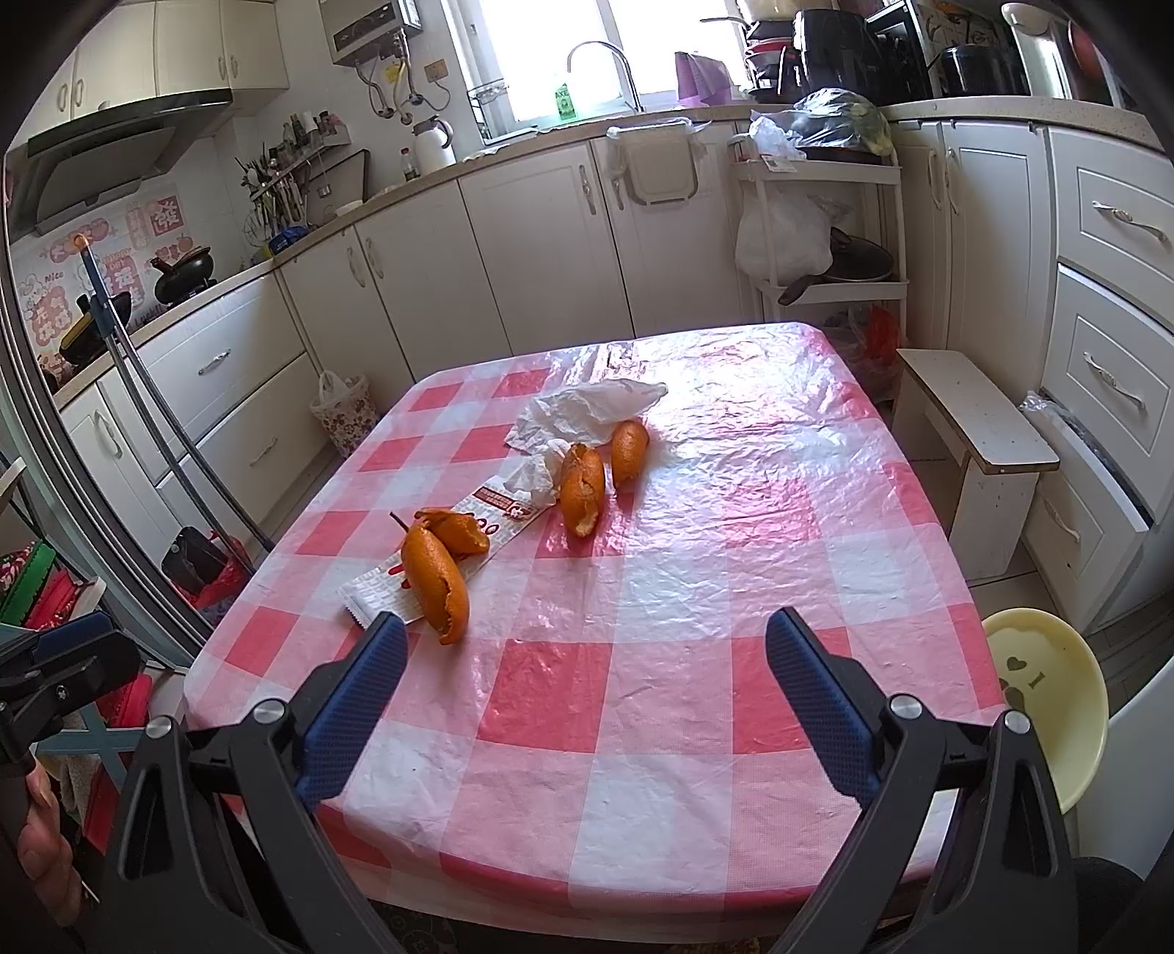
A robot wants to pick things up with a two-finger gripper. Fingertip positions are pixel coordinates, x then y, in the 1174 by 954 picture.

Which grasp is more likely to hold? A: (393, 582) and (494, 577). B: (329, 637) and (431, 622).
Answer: A

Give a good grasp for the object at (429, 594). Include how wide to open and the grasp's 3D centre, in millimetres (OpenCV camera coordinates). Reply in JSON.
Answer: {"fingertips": [[395, 589], [488, 575]], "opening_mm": 64, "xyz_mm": [-87, 54, 254]}

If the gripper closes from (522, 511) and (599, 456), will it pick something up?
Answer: Yes

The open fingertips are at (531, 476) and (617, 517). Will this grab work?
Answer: Yes

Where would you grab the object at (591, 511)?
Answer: [[518, 503], [621, 491]]

